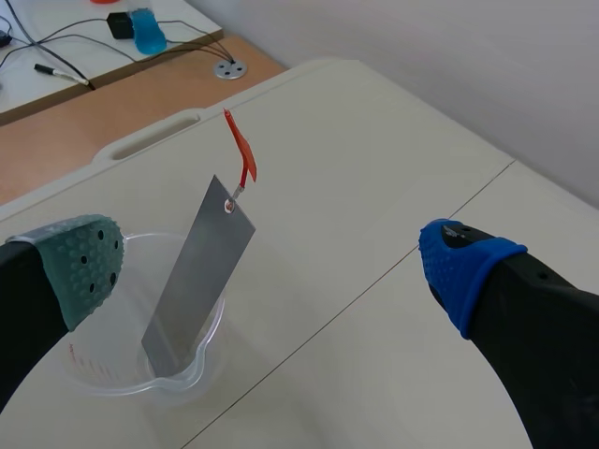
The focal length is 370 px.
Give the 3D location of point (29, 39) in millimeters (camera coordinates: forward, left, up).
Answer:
(849, 647, 430)

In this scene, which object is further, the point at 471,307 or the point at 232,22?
the point at 232,22

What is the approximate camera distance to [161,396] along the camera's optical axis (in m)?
0.25

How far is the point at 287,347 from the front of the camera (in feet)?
0.88

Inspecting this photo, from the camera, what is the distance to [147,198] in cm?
34.1

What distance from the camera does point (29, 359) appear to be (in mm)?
80

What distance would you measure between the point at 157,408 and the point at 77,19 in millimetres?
1038

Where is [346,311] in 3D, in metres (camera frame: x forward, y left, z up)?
(0.286, -0.033, -0.069)

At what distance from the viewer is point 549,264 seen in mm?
314

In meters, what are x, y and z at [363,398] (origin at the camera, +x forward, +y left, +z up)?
(0.251, -0.041, -0.121)

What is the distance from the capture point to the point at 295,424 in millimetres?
241

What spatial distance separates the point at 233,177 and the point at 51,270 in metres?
0.28

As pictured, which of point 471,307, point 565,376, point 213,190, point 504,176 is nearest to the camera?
point 565,376

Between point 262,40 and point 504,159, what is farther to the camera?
point 262,40

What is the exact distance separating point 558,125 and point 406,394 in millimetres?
414

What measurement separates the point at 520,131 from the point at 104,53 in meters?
0.87

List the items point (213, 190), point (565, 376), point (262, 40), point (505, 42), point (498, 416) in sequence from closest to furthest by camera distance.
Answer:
1. point (565, 376)
2. point (213, 190)
3. point (498, 416)
4. point (505, 42)
5. point (262, 40)

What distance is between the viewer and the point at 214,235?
19.7 cm

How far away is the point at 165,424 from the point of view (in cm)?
23.8

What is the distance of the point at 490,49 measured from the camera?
480 millimetres

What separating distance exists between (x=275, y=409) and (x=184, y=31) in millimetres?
928

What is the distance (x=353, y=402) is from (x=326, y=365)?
0.03m

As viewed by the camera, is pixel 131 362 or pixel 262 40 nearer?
pixel 131 362
